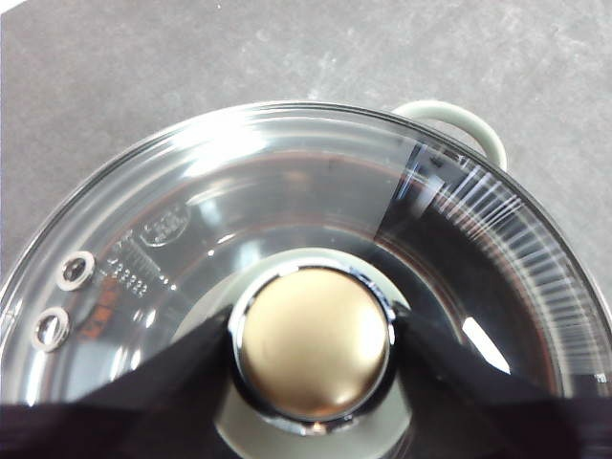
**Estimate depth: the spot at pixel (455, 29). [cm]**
42.9

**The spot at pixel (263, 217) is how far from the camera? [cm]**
21.9

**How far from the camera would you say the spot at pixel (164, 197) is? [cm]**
20.2

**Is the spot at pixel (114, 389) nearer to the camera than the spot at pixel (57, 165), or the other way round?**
spot at pixel (114, 389)

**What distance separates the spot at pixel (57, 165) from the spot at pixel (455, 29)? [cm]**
38.5

